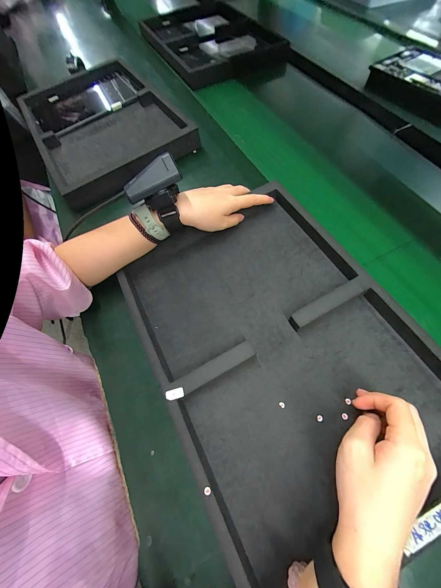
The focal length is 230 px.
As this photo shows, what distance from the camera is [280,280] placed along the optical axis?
330mm

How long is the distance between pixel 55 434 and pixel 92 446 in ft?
0.144

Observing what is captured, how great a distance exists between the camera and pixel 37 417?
8.66 inches

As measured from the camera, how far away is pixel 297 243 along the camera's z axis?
1.153 feet

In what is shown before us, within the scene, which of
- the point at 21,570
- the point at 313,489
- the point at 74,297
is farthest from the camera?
the point at 74,297

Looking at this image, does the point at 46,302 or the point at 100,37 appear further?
the point at 100,37

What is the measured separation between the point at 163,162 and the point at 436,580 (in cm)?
48.9

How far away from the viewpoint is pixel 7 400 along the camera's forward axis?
0.204 metres

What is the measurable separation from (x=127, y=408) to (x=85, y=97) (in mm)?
734

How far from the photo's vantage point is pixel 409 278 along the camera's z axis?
0.339m

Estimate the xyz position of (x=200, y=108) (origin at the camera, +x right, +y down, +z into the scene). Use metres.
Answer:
(-0.047, -0.440, 0.537)

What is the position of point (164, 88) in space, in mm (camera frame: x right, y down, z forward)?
(-145, -533, 587)

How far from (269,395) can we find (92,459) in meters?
0.211

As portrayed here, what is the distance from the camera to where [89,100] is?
0.572 metres

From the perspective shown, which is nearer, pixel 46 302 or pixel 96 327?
pixel 46 302

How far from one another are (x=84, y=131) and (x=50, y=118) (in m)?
0.131

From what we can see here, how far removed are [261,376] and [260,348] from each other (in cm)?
3.5

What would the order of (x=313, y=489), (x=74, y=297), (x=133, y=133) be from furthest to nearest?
(x=133, y=133) → (x=74, y=297) → (x=313, y=489)

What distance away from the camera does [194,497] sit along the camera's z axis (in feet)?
0.815

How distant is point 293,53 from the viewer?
1.993ft

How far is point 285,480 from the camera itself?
0.776ft

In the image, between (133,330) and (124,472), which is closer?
(124,472)

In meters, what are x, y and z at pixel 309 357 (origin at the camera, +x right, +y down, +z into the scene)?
(0.111, 0.079, 0.283)
